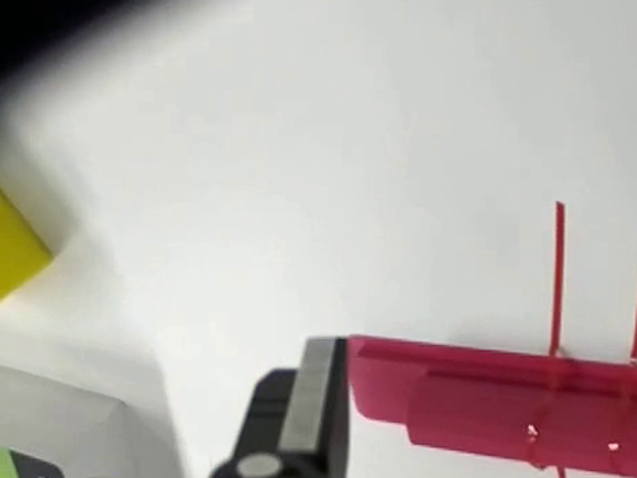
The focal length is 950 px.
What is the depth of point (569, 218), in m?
0.32
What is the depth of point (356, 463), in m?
0.42
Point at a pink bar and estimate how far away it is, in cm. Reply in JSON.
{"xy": [464, 396], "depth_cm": 35.3}
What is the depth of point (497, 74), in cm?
29.9
